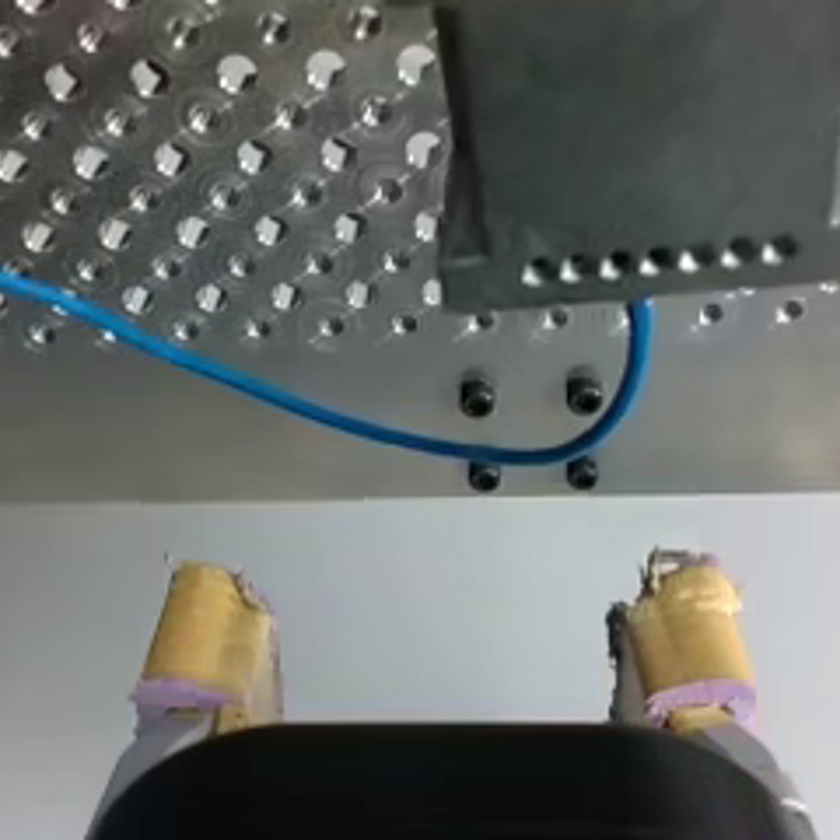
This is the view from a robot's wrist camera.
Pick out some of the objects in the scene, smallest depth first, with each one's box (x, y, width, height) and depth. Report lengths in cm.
1. black bolt: [458, 374, 39, 46]; 29.1 cm
2. black bolt: [567, 371, 39, 45]; 29.3 cm
3. black bolt: [564, 455, 34, 35]; 31.0 cm
4. black bolt: [466, 462, 34, 32]; 31.5 cm

